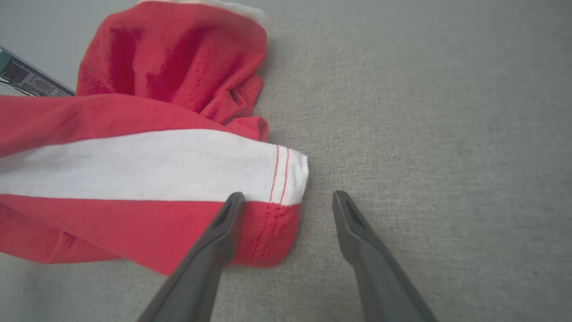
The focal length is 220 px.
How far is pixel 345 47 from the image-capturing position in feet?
0.506

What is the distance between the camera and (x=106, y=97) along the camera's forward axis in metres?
0.128

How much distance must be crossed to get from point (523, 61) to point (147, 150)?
7.92 inches

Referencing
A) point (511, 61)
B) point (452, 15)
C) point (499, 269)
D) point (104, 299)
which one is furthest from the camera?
point (104, 299)

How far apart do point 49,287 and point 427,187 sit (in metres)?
0.355

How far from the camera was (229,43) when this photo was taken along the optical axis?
14.3 centimetres

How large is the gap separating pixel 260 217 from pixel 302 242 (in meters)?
0.026

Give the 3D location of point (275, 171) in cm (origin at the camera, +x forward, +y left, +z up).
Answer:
(10.7, 0.5, 0.4)

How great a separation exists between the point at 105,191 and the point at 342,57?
176mm

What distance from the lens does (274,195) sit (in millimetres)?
105

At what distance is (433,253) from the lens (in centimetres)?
8.9

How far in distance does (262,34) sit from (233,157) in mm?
103

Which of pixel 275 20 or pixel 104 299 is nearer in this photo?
pixel 104 299

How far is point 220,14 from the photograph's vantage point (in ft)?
0.427

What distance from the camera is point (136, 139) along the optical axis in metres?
0.127

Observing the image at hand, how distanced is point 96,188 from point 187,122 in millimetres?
72

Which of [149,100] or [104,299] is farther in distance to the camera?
[104,299]

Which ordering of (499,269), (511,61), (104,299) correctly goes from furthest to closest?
(104,299)
(511,61)
(499,269)

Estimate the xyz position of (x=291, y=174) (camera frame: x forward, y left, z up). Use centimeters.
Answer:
(10.6, -0.2, 0.2)

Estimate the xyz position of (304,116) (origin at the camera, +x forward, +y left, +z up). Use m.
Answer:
(0.144, -0.012, 0.041)

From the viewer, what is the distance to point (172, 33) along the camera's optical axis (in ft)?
0.417

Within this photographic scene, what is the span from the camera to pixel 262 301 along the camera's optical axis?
11.3 centimetres

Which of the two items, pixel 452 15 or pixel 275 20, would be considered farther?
pixel 275 20
